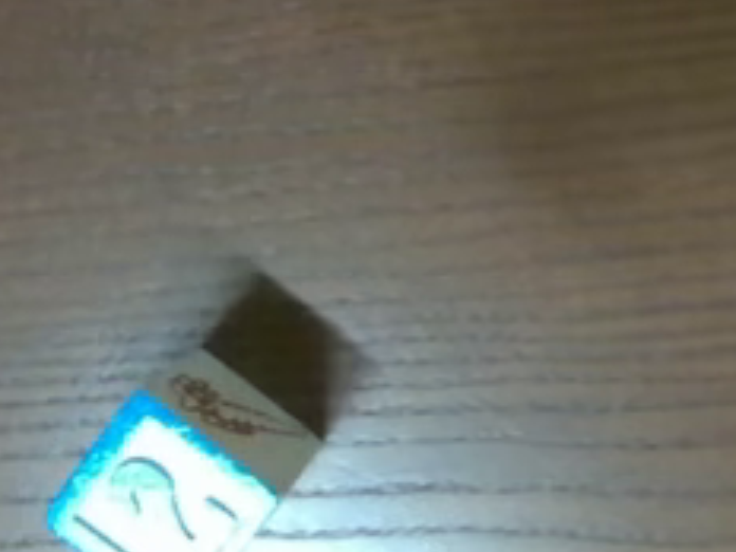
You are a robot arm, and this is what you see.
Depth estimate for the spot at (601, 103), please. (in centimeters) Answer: 17.8 cm
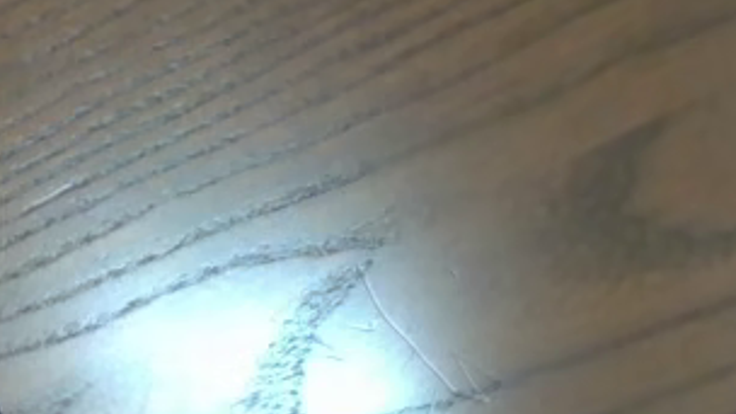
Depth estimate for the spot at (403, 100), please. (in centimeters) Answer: 18.0 cm
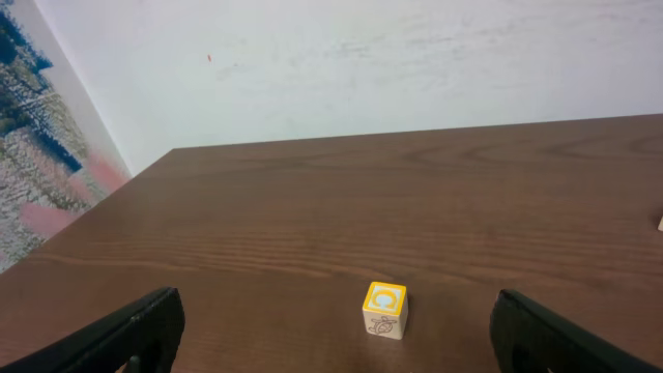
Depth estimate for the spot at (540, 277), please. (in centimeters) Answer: 29.2 cm
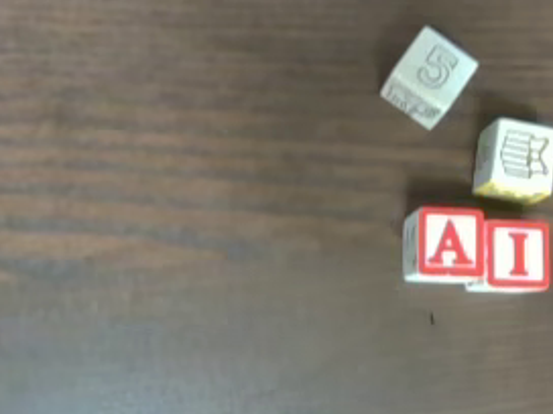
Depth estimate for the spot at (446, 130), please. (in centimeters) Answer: 31.8 cm
